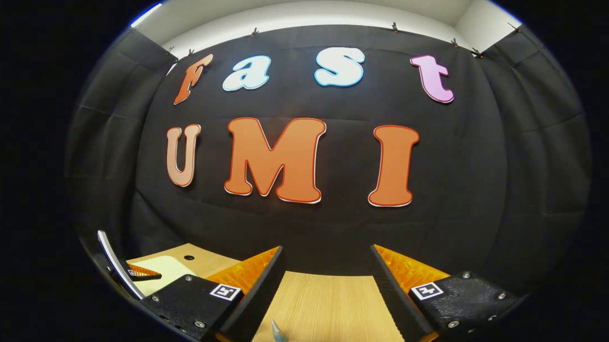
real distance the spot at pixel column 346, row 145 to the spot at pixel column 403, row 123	21.5cm
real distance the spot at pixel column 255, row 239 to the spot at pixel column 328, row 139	49.6cm
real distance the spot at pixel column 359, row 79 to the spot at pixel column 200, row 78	77.6cm
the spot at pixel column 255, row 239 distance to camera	63.3cm
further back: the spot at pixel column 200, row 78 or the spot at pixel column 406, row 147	the spot at pixel column 200, row 78
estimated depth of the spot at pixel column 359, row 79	53.7cm
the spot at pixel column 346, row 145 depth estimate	54.7cm
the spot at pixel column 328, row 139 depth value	55.5cm
